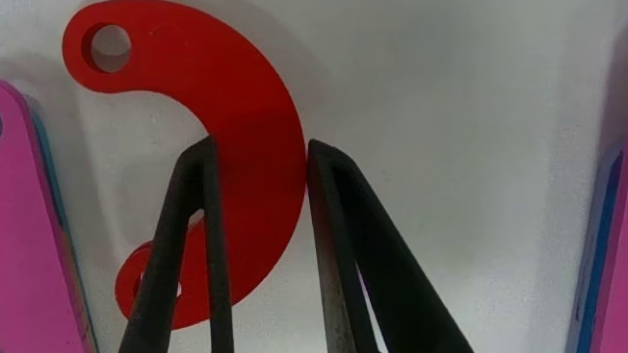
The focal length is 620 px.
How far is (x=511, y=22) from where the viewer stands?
137 mm

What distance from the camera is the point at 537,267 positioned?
152 mm

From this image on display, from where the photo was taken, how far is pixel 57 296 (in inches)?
5.12

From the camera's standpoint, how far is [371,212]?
0.106 metres

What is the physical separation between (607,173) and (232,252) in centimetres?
8.5

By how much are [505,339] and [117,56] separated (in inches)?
4.39

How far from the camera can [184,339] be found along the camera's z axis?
14.7 centimetres

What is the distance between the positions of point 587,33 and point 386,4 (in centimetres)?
4.2

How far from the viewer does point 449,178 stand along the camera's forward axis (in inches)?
5.66

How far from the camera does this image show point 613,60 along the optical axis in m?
0.141

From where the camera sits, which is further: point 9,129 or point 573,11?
point 573,11

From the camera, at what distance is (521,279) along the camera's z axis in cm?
15.2

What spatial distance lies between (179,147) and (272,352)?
0.055 meters

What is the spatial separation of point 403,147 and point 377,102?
12 millimetres

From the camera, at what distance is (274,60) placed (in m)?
0.132

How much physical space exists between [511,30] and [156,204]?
3.33 inches

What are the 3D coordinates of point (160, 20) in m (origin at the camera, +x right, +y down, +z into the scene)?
(-0.030, -0.030, 0.117)

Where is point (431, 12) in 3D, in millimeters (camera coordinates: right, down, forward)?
(24, -34, 134)

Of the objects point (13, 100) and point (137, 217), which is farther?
point (137, 217)

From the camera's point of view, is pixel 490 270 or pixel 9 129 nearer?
pixel 9 129

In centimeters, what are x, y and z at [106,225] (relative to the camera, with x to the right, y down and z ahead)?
(-4.8, 1.1, 13.7)
